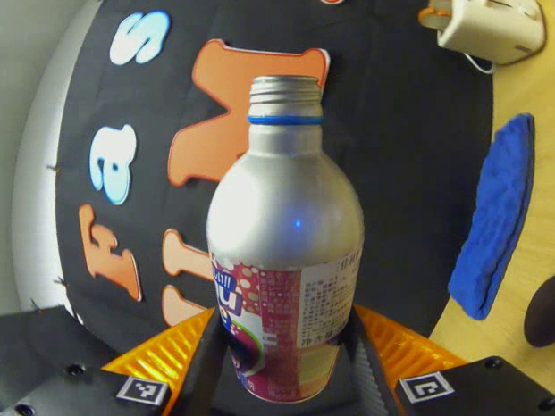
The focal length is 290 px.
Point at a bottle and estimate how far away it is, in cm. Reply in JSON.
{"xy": [284, 212], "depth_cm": 9.2}
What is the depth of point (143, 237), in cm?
72.8
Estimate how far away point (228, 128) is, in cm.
61.0
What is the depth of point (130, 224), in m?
0.745
